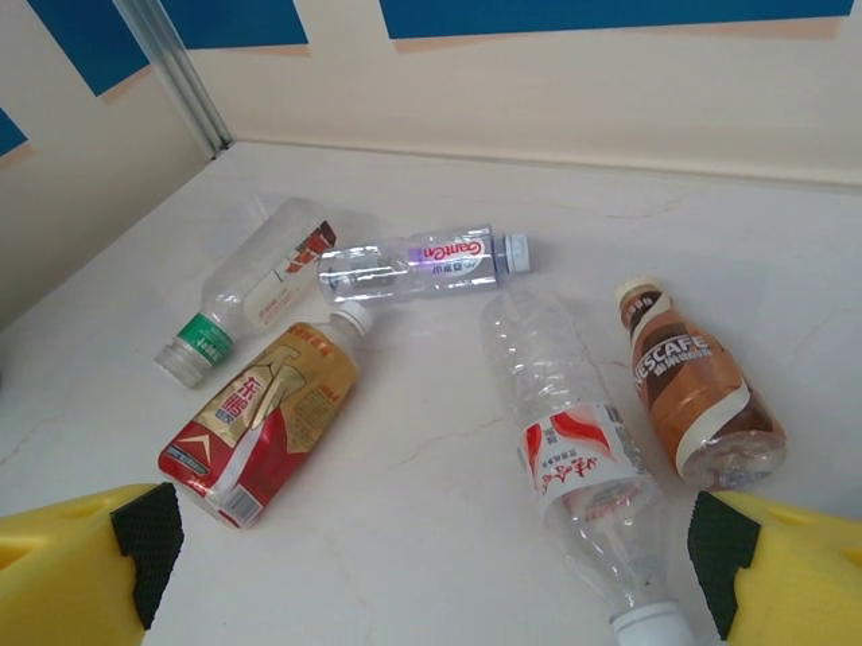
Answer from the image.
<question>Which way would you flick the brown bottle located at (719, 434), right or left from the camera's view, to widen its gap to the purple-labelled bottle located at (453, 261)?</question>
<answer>right</answer>
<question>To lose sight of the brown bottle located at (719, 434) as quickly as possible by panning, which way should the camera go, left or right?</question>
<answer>left</answer>
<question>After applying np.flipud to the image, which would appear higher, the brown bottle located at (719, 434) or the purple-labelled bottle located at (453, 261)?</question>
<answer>the brown bottle</answer>
